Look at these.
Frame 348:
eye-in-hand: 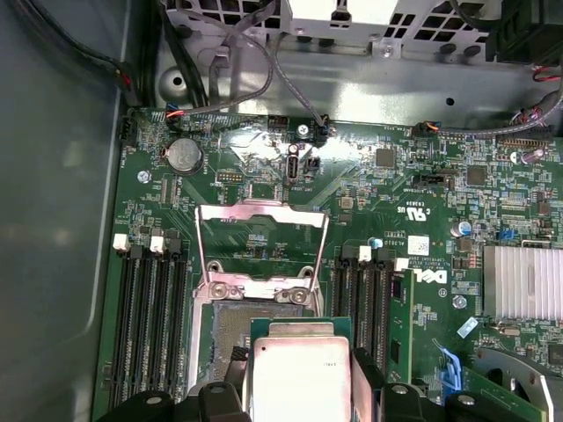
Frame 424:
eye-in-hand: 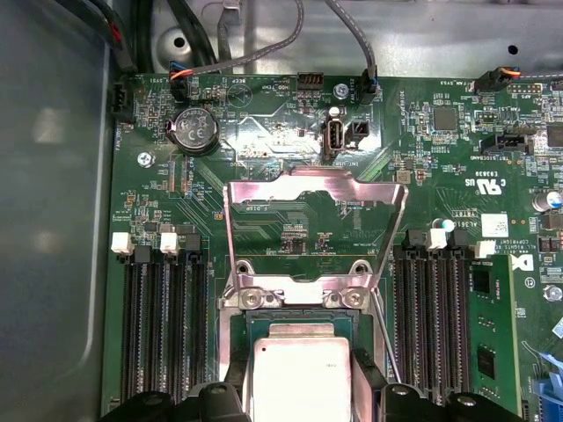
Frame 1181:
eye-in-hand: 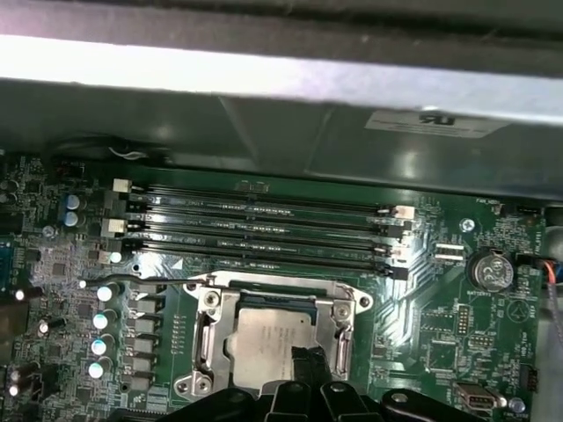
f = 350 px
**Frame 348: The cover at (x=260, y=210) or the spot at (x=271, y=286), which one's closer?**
The cover at (x=260, y=210).

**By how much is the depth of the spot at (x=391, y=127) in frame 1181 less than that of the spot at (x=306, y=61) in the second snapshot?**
9.7cm.

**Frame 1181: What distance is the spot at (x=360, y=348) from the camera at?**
18.8cm.

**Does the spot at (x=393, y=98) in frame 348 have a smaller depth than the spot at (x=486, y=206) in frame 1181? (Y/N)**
N.

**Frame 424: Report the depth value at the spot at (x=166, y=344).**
15.6cm.

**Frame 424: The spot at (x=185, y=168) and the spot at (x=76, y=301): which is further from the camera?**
The spot at (x=185, y=168).

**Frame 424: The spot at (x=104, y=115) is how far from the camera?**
16.2cm.

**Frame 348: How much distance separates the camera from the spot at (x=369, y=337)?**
20.2cm.

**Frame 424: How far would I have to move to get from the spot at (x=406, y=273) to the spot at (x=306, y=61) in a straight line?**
12.2cm.

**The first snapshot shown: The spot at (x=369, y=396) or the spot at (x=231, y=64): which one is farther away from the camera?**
The spot at (x=231, y=64).

